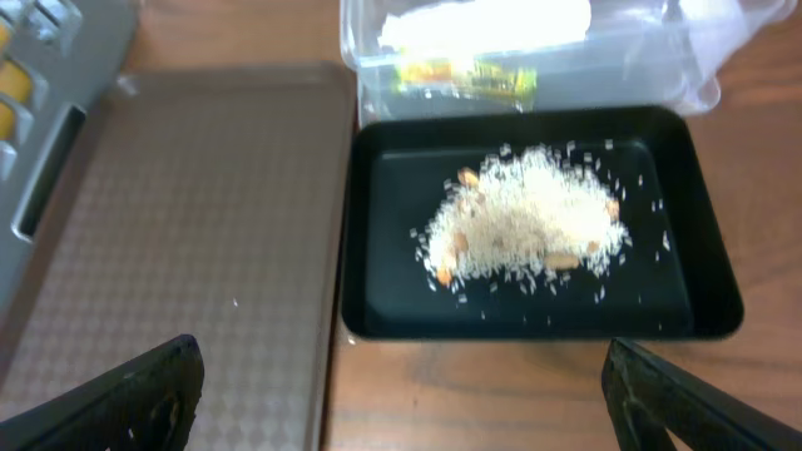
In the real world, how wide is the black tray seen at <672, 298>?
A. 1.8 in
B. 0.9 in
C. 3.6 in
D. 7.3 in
D

